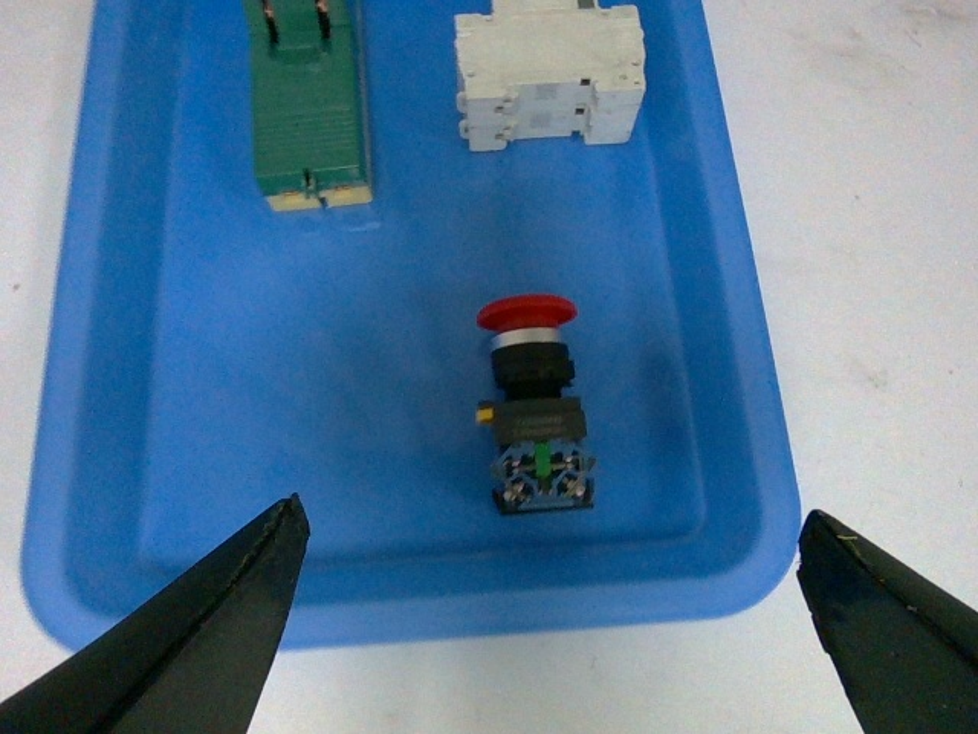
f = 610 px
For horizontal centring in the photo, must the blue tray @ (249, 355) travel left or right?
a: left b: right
b: right
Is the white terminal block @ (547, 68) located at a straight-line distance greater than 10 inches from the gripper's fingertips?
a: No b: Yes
a: No
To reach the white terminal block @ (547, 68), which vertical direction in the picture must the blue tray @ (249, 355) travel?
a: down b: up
b: up
